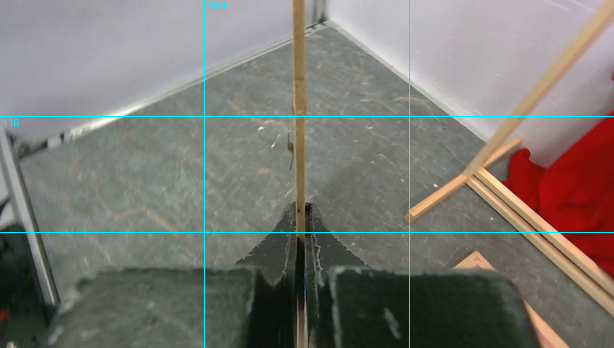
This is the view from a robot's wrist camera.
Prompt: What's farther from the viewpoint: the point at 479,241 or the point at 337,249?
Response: The point at 479,241.

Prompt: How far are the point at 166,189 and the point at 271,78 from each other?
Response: 31.2 cm.

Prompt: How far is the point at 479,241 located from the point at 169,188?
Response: 49.2 cm.

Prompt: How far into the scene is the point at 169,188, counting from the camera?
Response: 51.1 cm.

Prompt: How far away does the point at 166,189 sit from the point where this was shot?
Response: 50.9 cm.

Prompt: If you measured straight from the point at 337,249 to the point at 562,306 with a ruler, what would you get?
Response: 49.7 cm.

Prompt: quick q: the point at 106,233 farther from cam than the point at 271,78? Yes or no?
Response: No.

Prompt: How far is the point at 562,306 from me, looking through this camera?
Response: 41.9 cm.

